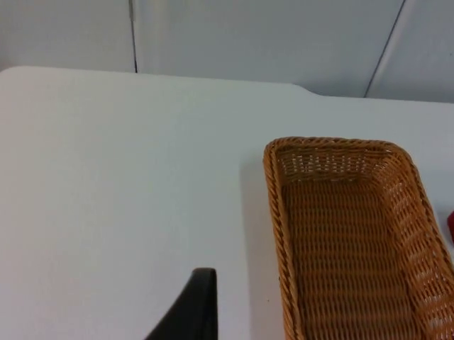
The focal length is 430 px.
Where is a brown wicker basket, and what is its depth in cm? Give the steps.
Position in the image: (366, 273)
Opposite edges: (275, 238), (439, 237)
Size in pixels = sqrt((439 - 275)^2 + (238 - 237)^2) = 164 px
True size: about 18.0 cm
Depth = focal length * true size / size in pixels = 430 * 18.0 / 164 = 47.2 cm
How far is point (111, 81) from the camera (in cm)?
68.8
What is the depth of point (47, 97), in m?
0.648
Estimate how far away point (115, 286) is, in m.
0.468
